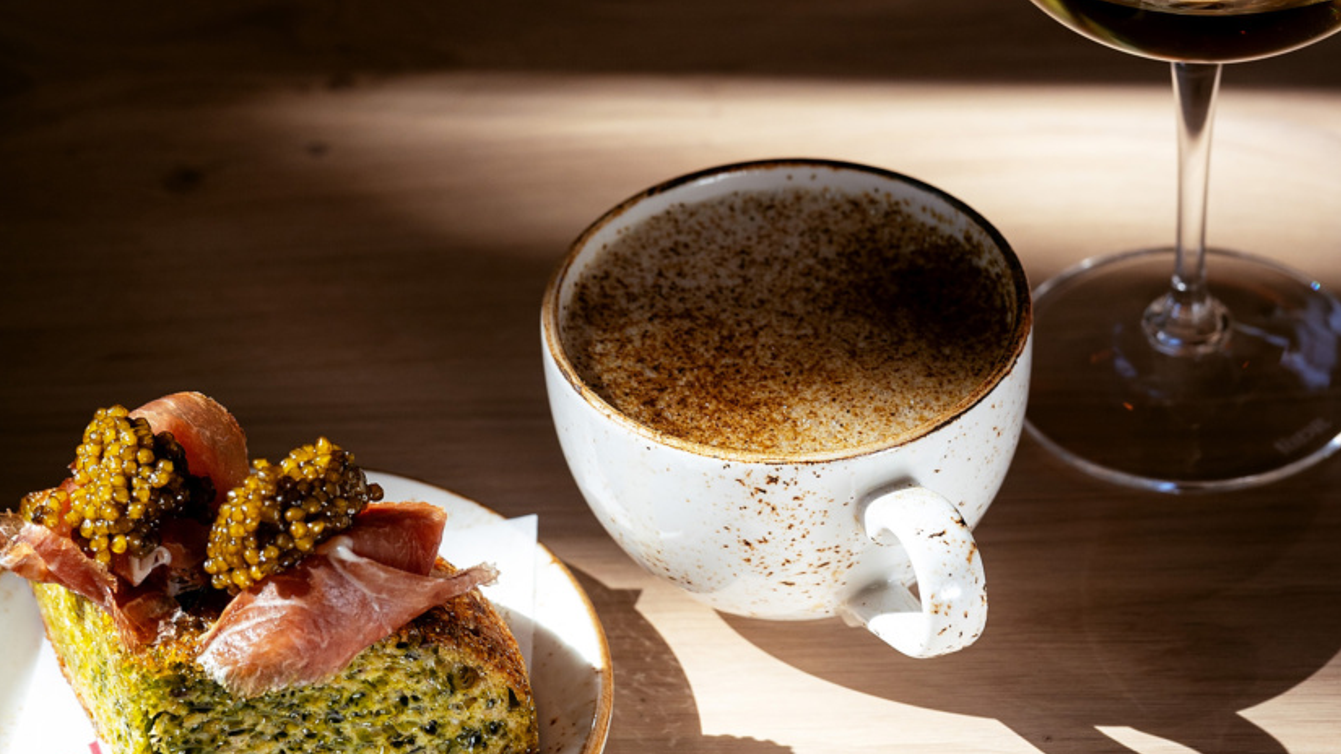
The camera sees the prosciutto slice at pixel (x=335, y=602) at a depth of 56 centimeters.
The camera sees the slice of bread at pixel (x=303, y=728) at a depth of 57 centimeters.
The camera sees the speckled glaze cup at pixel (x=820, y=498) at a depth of 56 centimeters.
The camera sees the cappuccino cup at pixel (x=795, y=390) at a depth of 59 centimeters.
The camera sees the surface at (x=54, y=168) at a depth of 77 centimeters.
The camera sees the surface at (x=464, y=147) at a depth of 77 centimeters.
